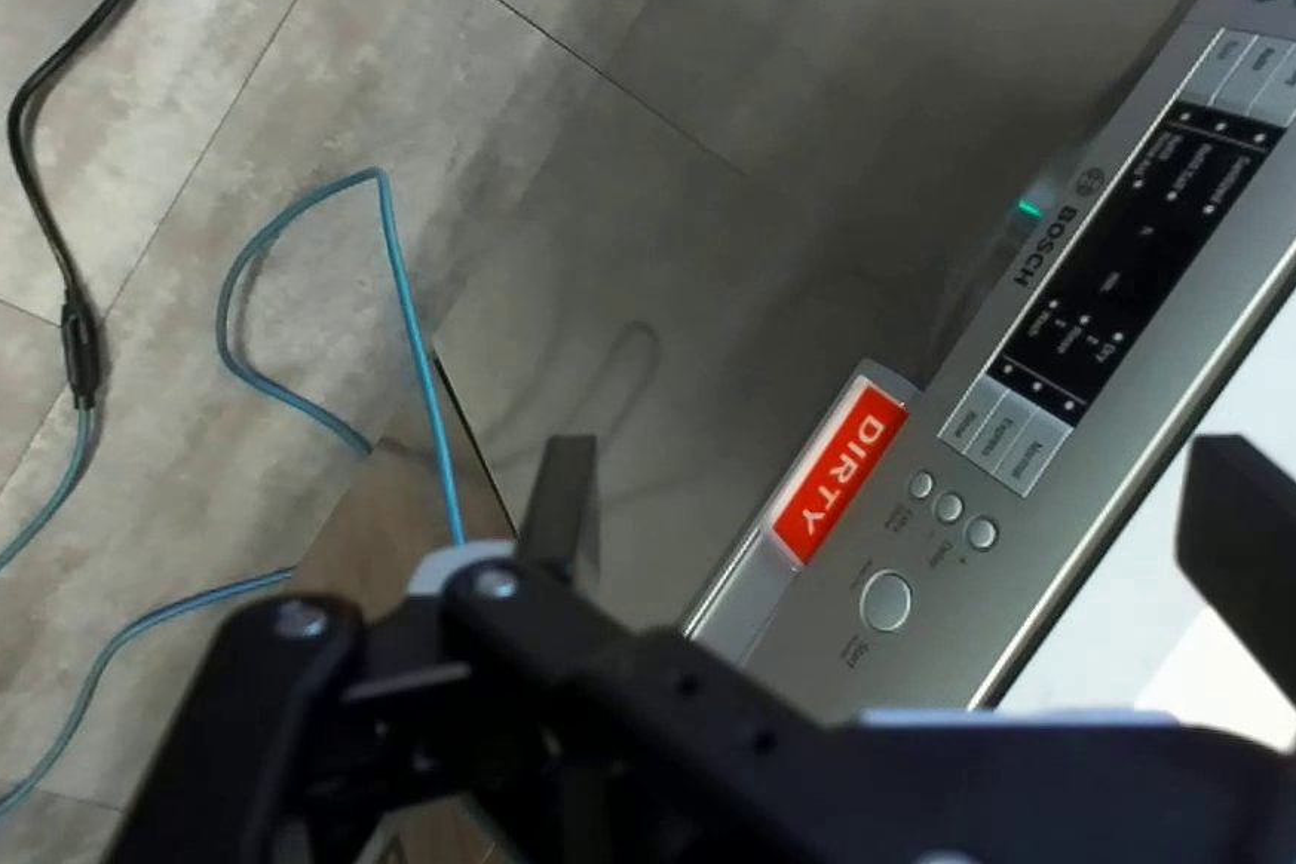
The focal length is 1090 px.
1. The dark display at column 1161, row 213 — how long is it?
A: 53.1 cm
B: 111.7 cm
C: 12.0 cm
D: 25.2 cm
C
